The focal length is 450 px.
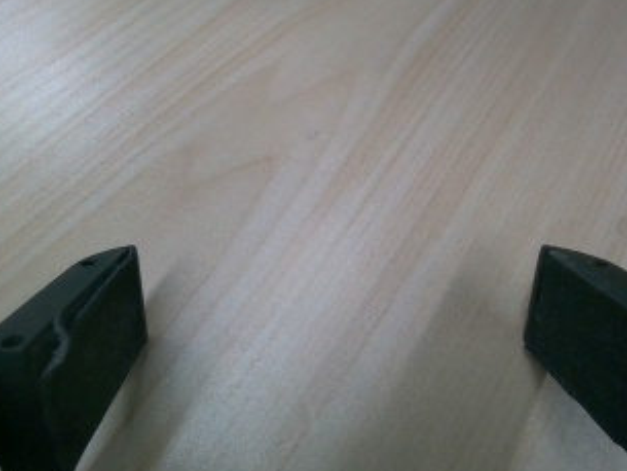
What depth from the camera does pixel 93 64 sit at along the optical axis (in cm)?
14.1

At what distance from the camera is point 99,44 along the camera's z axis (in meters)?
0.145

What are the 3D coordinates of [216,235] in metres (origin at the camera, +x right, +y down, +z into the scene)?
(-0.025, 0.000, 0.113)

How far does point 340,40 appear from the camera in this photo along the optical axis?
150 millimetres

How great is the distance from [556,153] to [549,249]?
0.059 metres

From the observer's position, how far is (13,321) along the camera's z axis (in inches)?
2.39

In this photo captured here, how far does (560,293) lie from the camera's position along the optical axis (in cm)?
7.9

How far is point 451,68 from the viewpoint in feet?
0.476

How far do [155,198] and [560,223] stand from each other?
0.106 meters

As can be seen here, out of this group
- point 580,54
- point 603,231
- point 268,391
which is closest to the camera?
point 268,391

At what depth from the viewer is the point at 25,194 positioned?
0.116m

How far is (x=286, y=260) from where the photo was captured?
11.1 centimetres

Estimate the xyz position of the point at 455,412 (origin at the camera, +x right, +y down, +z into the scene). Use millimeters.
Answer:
(30, 37, 95)

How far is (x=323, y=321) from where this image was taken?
0.340 ft

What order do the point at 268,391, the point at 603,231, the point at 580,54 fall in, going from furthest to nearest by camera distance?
1. the point at 580,54
2. the point at 603,231
3. the point at 268,391

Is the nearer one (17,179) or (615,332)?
(615,332)

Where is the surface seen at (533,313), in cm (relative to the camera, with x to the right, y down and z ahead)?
(4.5, 1.6, 9.5)

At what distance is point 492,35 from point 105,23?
0.132m

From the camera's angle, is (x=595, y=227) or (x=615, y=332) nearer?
(x=615, y=332)

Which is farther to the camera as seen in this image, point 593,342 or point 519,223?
point 519,223

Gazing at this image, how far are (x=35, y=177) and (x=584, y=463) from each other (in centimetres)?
14.8

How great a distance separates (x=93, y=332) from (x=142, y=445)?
1.35 inches

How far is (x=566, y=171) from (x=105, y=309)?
0.122 m
